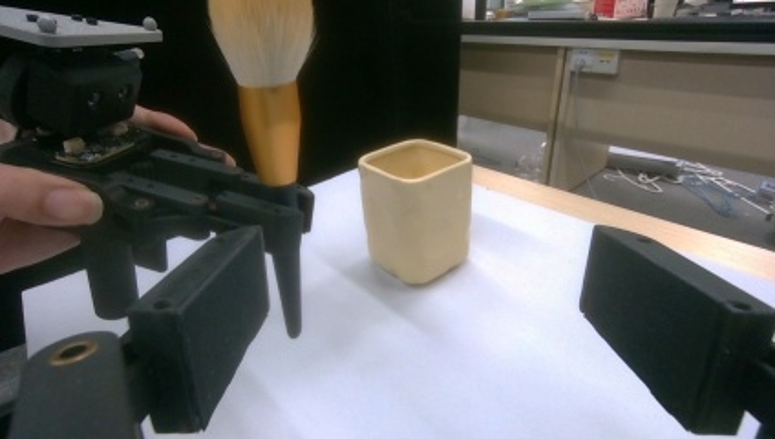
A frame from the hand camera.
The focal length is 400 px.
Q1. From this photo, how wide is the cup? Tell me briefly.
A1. Approximately 0.095 m.

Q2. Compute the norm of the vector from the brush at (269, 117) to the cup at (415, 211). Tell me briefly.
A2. Around 0.180 m.

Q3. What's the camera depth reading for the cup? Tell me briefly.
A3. The camera is 0.323 m from the cup.

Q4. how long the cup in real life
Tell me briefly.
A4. Somewhere around 0.141 m.

